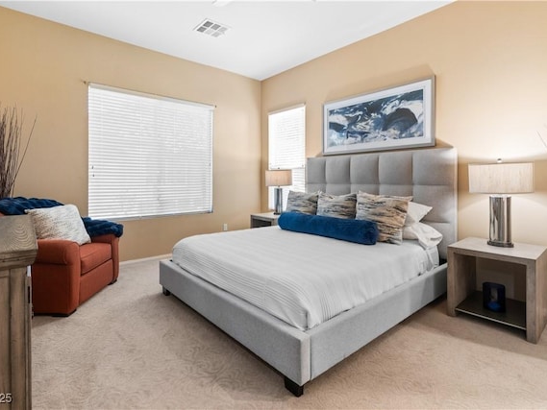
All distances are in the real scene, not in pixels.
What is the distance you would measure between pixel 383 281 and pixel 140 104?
144 inches

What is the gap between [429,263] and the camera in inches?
105

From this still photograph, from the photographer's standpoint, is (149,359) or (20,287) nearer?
(20,287)

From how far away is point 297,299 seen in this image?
1.60 meters

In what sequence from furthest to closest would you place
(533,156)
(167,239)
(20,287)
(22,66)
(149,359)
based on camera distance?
1. (167,239)
2. (22,66)
3. (533,156)
4. (149,359)
5. (20,287)

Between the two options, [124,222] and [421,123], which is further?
[124,222]

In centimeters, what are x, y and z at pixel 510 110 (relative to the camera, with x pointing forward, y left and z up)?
(267, -209, 83)

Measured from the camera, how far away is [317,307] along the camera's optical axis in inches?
64.8

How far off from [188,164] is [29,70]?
2069 millimetres

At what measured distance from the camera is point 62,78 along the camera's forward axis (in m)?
3.35

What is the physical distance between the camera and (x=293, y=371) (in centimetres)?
153

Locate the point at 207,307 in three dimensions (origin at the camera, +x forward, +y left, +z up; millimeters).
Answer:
(2166, 492, -759)

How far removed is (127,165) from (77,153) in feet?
1.87

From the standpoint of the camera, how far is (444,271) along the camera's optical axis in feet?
8.97

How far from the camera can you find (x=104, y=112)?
365 centimetres

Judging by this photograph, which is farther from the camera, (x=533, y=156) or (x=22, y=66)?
(x=22, y=66)

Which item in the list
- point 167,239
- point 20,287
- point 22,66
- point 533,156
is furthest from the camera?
point 167,239

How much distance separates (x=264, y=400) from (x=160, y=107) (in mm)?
3831

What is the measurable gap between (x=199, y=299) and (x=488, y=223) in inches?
107

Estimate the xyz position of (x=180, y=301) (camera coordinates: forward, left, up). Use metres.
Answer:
(2.76, 0.88, -0.91)

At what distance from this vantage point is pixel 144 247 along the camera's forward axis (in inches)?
159

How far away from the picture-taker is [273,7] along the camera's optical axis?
3.07 metres

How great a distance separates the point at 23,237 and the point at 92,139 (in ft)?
10.0
